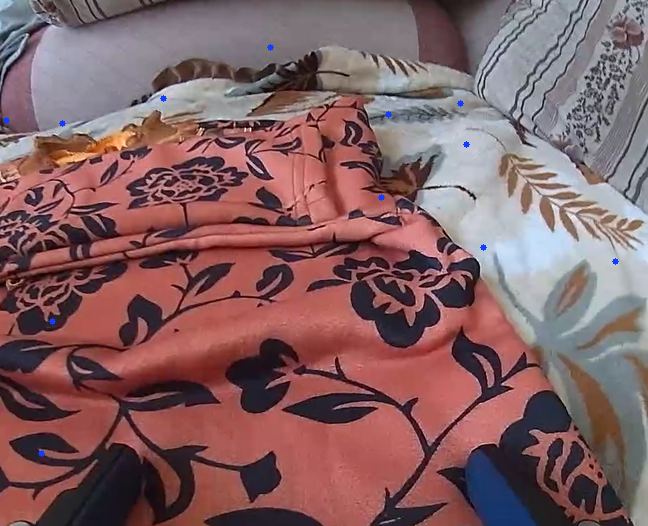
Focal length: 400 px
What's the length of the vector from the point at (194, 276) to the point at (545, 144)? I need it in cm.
Around 42.2 cm
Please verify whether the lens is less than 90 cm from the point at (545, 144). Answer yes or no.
Yes
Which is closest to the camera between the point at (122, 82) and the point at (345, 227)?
The point at (345, 227)
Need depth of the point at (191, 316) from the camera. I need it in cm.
Around 14.9 cm
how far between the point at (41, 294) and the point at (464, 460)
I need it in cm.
Around 19.3 cm
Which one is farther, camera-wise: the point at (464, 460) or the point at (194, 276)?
The point at (194, 276)
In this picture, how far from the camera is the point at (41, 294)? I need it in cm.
Around 15.5 cm
